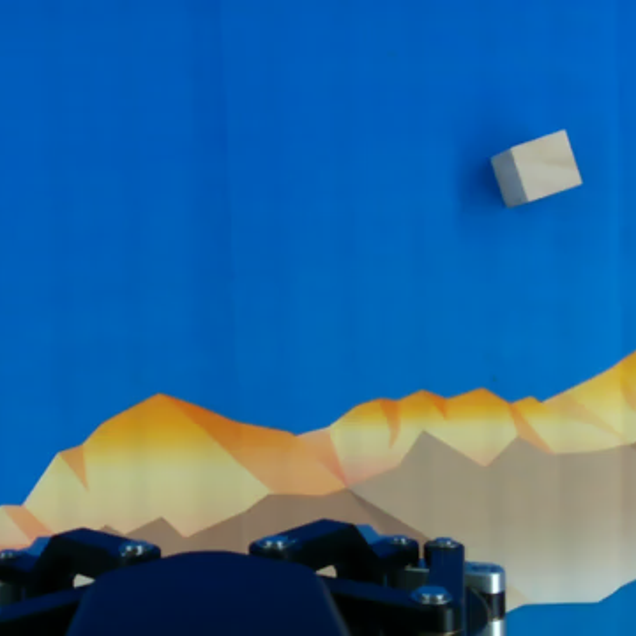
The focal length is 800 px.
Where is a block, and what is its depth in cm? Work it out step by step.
Location: (534, 166)
Edge pixels: (526, 142), (545, 197)
Apparent size = √((545 - 526)² + (197 - 142)²) = 58 px
Physical size ≈ 3.1 cm
Depth = focal length × physical size / apparent size = 800 × 3.1 / 58 = 42.8 cm
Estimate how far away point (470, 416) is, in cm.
45.2
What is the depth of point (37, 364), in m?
0.45
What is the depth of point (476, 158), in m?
0.45
